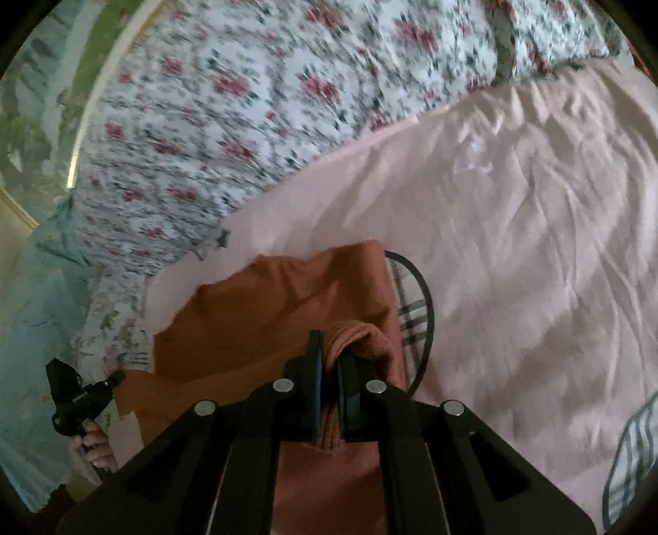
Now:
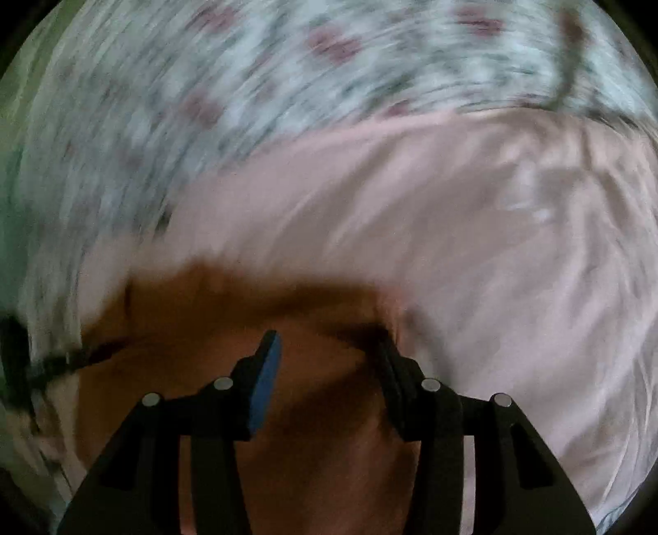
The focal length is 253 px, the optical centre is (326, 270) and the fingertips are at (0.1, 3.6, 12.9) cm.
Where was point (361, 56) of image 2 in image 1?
[342, 91]
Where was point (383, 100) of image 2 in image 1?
[368, 117]
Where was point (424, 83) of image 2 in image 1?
[394, 97]
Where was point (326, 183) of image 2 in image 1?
[340, 186]
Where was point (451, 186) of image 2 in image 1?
[422, 167]
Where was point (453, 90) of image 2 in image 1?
[417, 95]
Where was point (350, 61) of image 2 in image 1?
[336, 97]
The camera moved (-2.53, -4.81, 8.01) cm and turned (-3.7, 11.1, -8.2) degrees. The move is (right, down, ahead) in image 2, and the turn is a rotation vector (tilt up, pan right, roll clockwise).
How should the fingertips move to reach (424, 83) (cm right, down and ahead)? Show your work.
Match in image 1: (394, 97)
Lens distortion: large, but it mostly cancels out here
Without the rotation = (394, 97) rotated by (3.7, -11.1, 8.2) degrees = (370, 88)
Disparity in x = 370 − 424 = -54 px
Pixels from centre = 370 − 326 = 44 px
Depth = (focal length × move right − pixels from centre × move ahead) / disparity = (253 × (-2.53) − 44 × 8.01) / (-54) = (-640.09 − 352.44) / (-54) = -992.53 / (-54) = 18.4 cm
Right of the camera ≈ 9.6 cm
Down from the camera ≈ -18.2 cm
Offset = (right, down, depth) − fingertips = (9.6, -18.2, 18.4) − (0.1, 3.6, 12.9) = (9.5, -21.8, 5.5) cm
Between the fingers? no
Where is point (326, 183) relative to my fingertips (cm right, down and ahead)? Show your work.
Match in image 1: (340, 186)
Lens distortion: small
Without the rotation = (340, 186) rotated by (3.7, -11.1, 8.2) degrees = (304, 167)
Disparity in x = 304 − 326 = -22 px
Pixels from centre = 304 − 326 = -22 px
Depth = (focal length × move right − pixels from centre × move ahead) / disparity = (253 × (-2.53) − (-22) × 8.01) / (-22) = (-640.09 − (-176.22)) / (-22) = -463.87 / (-22) = 21.1 cm
Right of the camera ≈ 0.0 cm
Down from the camera ≈ -7.5 cm
Offset = (right, down, depth) − fingertips = (0.0, -7.5, 21.1) − (0.1, 3.6, 12.9) = (-0.1, -11.1, 8.2) cm
Between the fingers? no
